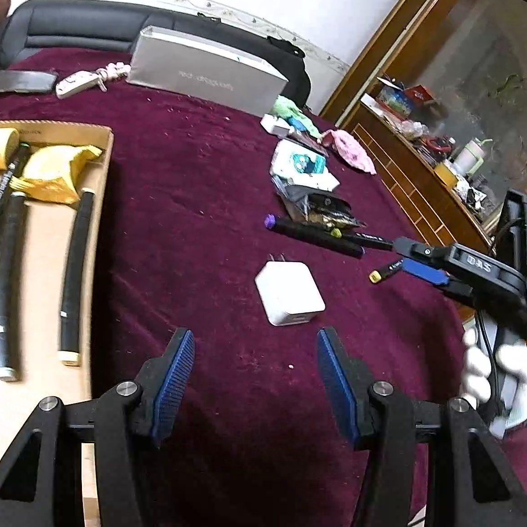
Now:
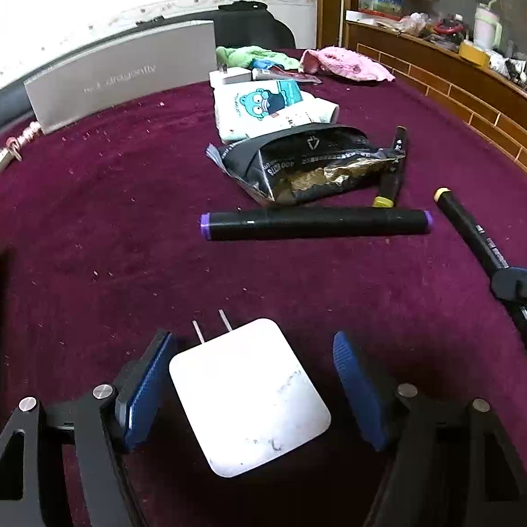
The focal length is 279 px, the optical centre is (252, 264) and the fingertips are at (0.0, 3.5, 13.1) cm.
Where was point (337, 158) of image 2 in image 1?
[332, 213]
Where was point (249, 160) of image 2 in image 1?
[300, 196]
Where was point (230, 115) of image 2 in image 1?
[284, 161]
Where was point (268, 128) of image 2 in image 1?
[305, 182]
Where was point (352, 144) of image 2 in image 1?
[342, 209]
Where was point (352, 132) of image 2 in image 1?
[344, 204]
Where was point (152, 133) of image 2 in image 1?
[225, 141]
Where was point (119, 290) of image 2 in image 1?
[218, 227]
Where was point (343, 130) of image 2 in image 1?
[342, 201]
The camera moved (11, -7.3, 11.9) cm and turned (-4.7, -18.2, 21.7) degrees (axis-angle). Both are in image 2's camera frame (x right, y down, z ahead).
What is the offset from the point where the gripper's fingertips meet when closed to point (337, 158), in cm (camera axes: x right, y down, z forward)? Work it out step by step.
Match in image 1: (332, 213)
Lens distortion: large, but it mostly cancels out here
With the camera's turn undone = (332, 213) rotated by (4.7, 18.2, -21.7) degrees = (407, 131)
Disparity in x = 407 − 337 = 70 px
Pixels from centre = 407 − 252 = 155 px
Depth = (focal length × move right − pixels from centre × move ahead) ÷ disparity = (279 × 11 − 155 × 11.9) ÷ 70 = (3069 − 1844.5) ÷ 70 = 1224.5 ÷ 70 = 17.5 cm
Right of the camera ≈ 5.8 cm
Down from the camera ≈ -7.3 cm
Offset = (right, down, depth) − fingertips = (5.8, -7.3, 17.5) − (0.0, 3.5, 13.1) = (5.8, -10.8, 4.4) cm
Would the fingertips close on that exact spot? no
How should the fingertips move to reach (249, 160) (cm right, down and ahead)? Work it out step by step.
Match in image 1: (300, 196)
Lens distortion: small
With the camera's turn undone = (300, 196) rotated by (4.7, 18.2, -21.7) degrees = (362, 131)
Disparity in x = 362 − 249 = 113 px
Pixels from centre = 362 − 252 = 110 px
Depth = (focal length × move right − pixels from centre × move ahead) ÷ disparity = (279 × 11 − 110 × 11.9) ÷ 113 = (3069 − 1309) ÷ 113 = 1760 ÷ 113 = 15.6 cm
Right of the camera ≈ -0.2 cm
Down from the camera ≈ -6.1 cm
Offset = (right, down, depth) − fingertips = (-0.2, -6.1, 15.6) − (0.0, 3.5, 13.1) = (-0.2, -9.6, 2.5) cm
Would the fingertips close on that exact spot? no
